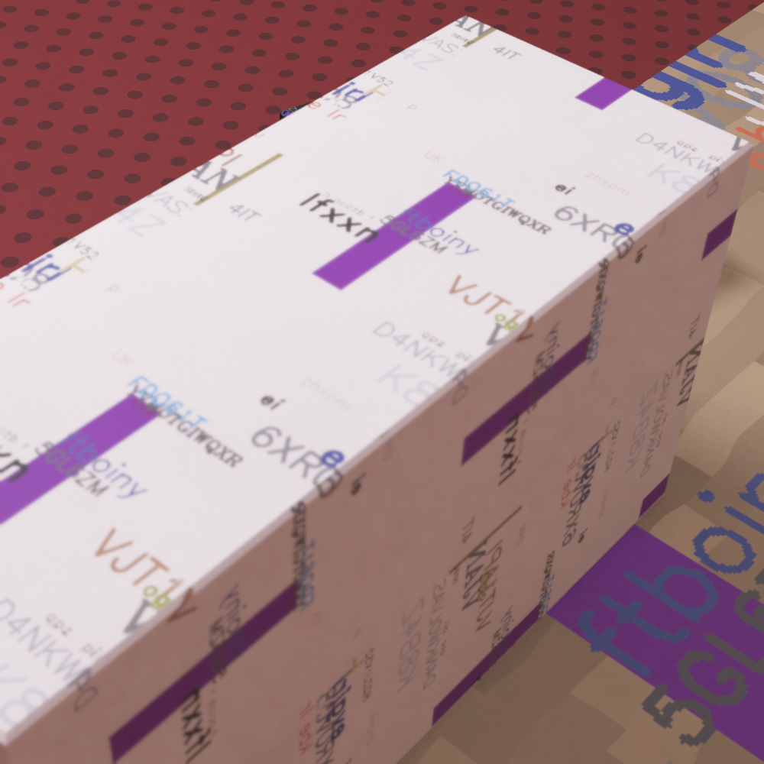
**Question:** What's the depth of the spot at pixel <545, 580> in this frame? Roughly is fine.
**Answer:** 28 centimeters

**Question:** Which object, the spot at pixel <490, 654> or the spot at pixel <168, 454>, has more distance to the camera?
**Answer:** the spot at pixel <490, 654>

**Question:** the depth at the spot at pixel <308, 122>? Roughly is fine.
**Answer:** 25 centimeters

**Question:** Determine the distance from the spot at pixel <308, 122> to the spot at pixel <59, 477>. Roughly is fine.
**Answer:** 9 centimeters

